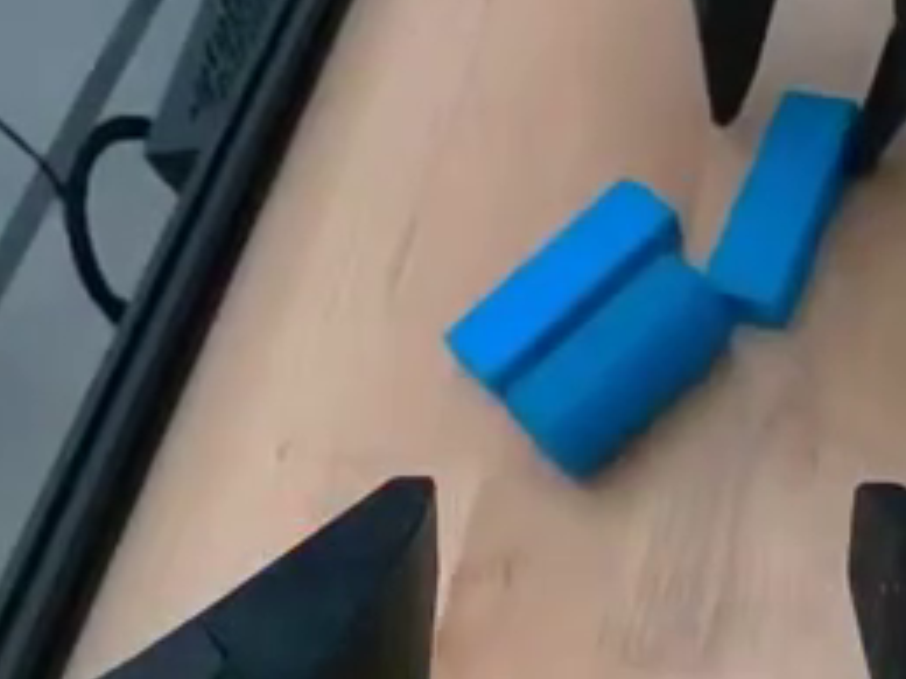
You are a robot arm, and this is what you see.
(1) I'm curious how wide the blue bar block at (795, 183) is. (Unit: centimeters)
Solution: 2.6 centimetres
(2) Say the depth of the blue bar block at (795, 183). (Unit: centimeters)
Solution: 33.0 centimetres
